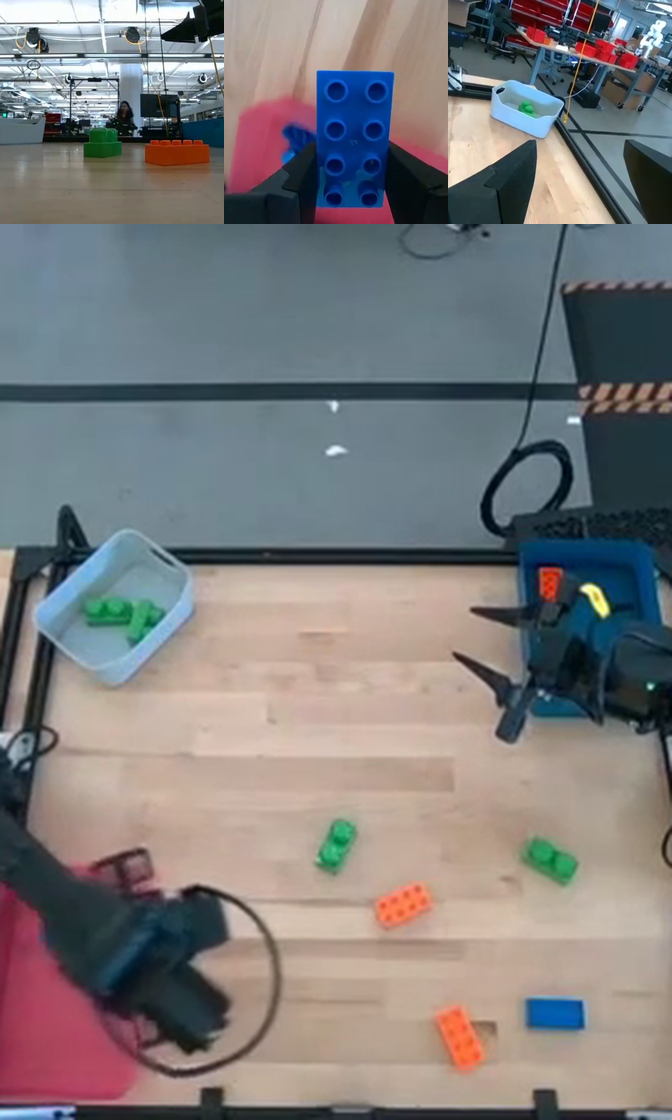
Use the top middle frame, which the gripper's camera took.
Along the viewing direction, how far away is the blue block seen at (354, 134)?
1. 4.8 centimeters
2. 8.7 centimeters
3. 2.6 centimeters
2. 8.7 centimeters

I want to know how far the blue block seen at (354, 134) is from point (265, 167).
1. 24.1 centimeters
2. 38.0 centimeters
1. 24.1 centimeters

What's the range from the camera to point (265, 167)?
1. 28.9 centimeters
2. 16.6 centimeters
1. 28.9 centimeters

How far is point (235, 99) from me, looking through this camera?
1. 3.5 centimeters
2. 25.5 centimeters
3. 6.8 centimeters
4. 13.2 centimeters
2. 25.5 centimeters

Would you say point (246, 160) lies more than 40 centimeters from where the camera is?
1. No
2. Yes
1. No

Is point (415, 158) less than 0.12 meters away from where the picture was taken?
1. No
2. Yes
2. Yes

